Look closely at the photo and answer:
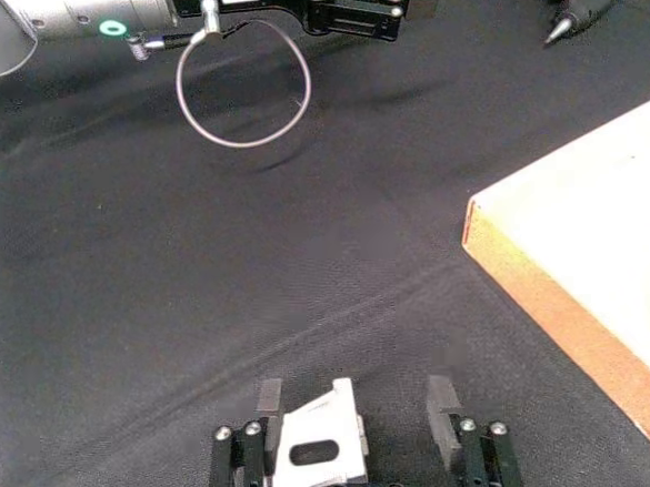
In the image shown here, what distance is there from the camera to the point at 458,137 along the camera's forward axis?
30.5cm

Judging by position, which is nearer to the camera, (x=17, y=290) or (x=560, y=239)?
(x=560, y=239)

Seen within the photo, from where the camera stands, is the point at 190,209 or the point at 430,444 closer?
the point at 430,444

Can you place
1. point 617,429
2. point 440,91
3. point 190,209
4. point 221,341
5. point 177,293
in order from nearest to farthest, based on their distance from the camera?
point 617,429 → point 221,341 → point 177,293 → point 190,209 → point 440,91

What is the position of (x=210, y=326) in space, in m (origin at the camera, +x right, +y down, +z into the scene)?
(-0.062, 0.045, 0.238)

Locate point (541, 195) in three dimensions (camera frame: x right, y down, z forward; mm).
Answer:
(121, -27, 244)

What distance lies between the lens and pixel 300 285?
24.6cm

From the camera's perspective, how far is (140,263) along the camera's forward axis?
0.269m

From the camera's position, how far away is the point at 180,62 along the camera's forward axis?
24.5 centimetres

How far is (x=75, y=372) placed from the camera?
231 mm

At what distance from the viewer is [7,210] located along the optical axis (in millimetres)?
313

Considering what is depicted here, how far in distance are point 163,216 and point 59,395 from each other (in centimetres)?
12.1

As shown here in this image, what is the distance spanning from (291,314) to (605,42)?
0.338 metres

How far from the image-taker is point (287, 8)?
247 millimetres

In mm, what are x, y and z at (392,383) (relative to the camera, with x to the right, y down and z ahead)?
(32, 67, 208)

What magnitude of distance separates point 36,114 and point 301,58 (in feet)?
0.856

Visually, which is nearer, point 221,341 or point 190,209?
point 221,341

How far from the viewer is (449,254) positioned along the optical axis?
9.73 inches

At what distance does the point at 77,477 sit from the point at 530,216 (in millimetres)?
269

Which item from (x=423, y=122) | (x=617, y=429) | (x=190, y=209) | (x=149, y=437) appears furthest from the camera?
(x=423, y=122)

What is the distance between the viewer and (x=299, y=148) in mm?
316

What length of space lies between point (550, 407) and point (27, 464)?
0.244m

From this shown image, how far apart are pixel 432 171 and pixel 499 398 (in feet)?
0.487
